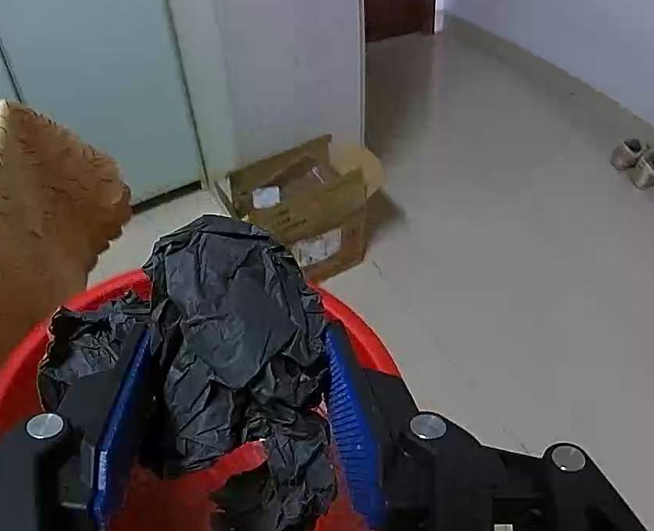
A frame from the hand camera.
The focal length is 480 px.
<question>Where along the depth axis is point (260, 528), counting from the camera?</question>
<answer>approx. 10.9 cm</answer>
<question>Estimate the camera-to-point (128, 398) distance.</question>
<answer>approx. 8.3 cm</answer>
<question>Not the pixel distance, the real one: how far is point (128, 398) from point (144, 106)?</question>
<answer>approx. 111.3 cm</answer>
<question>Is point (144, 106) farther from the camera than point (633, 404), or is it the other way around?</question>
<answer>point (144, 106)</answer>
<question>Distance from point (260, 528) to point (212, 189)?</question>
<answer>approx. 124.7 cm</answer>
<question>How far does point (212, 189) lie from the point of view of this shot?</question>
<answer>approx. 128.8 cm</answer>
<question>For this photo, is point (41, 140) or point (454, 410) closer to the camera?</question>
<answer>point (41, 140)</answer>
